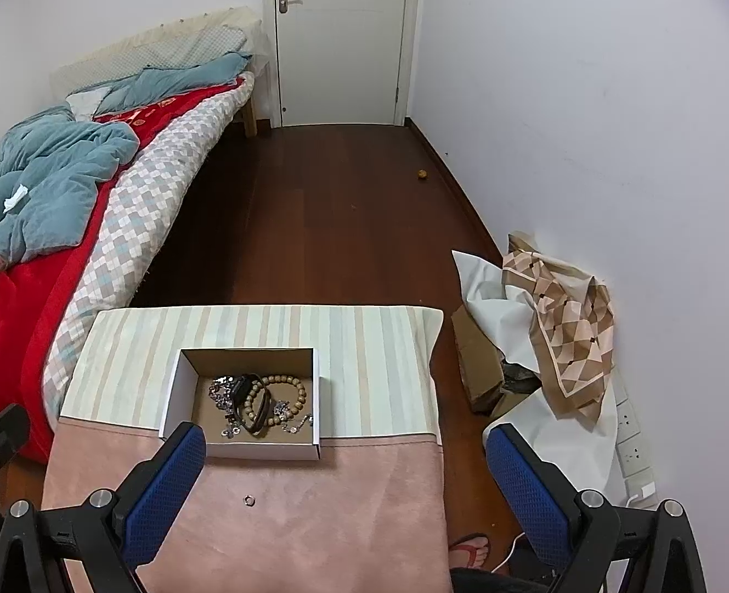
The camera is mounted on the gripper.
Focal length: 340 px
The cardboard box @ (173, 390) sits 34 cm from the camera.
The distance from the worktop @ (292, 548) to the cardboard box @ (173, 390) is 24 cm.
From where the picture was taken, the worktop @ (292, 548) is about 30 cm away.
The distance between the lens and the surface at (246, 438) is 38 cm.
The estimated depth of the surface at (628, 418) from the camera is 58 cm.
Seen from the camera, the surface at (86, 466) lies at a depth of 31 cm.
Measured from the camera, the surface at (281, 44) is 166 cm away.
